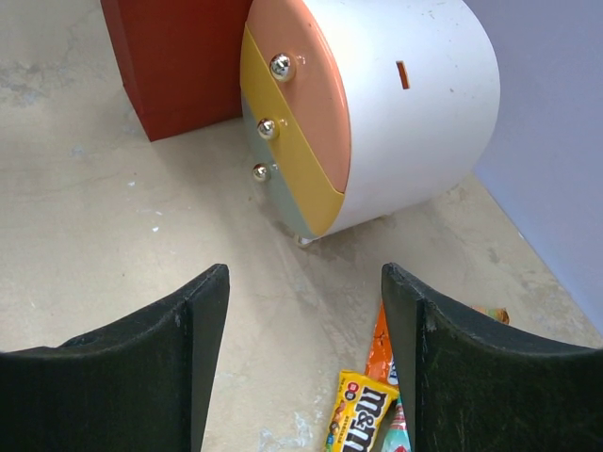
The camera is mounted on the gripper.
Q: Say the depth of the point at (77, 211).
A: 43.2 cm
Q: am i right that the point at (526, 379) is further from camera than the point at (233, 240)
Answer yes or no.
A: no
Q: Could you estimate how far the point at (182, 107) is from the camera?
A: 46.1 cm
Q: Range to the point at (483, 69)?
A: 31.8 cm
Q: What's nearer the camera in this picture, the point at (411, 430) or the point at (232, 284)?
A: the point at (411, 430)
